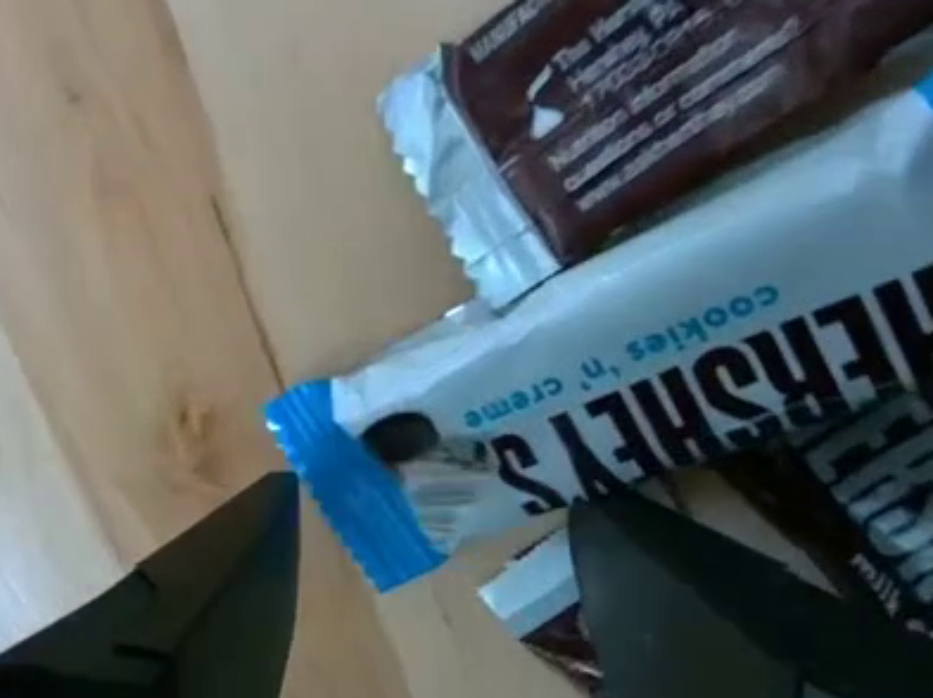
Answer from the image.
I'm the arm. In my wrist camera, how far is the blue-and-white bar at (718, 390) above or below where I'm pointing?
The blue-and-white bar at (718, 390) is 2.4 centimeters up.
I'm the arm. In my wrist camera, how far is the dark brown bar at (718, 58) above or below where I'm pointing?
The dark brown bar at (718, 58) is 5.9 centimeters up.
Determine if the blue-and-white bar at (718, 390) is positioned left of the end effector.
No.
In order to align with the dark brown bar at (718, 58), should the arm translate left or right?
Should be right.
